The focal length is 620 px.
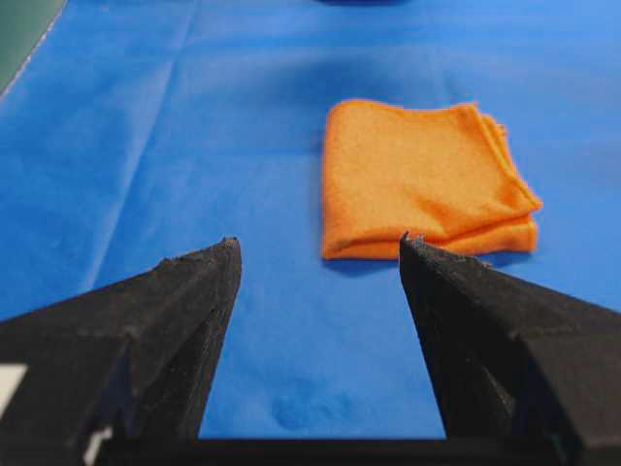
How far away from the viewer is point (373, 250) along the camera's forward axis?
16.69 inches

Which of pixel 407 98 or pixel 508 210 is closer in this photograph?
pixel 508 210

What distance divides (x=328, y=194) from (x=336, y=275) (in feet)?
0.20

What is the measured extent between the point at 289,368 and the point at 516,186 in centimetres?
20.5

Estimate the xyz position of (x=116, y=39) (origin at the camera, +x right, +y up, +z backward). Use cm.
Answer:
(-20.6, 21.4, -69.5)

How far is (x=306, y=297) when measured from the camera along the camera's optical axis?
1.343 feet

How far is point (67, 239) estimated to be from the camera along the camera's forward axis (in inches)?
18.36

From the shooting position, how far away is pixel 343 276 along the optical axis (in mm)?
421

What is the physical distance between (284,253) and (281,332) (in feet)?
0.22

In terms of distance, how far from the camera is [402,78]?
59.6cm

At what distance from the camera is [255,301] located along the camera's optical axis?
41.0 centimetres

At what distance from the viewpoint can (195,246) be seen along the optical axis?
0.45m

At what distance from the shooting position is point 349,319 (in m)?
0.39

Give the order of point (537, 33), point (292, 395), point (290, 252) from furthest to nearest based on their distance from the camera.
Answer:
1. point (537, 33)
2. point (290, 252)
3. point (292, 395)

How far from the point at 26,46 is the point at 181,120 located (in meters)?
0.26

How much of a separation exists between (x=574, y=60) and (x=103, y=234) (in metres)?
0.47

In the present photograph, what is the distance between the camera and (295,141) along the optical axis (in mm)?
533

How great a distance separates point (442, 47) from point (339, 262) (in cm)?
31.8

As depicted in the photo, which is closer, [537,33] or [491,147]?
[491,147]

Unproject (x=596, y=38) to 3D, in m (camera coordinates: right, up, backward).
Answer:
(0.304, 0.195, -0.628)

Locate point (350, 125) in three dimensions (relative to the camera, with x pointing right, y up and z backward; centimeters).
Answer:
(4.1, 8.3, -49.7)

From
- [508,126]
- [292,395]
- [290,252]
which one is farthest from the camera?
[508,126]

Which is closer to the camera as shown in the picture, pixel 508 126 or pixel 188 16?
pixel 508 126
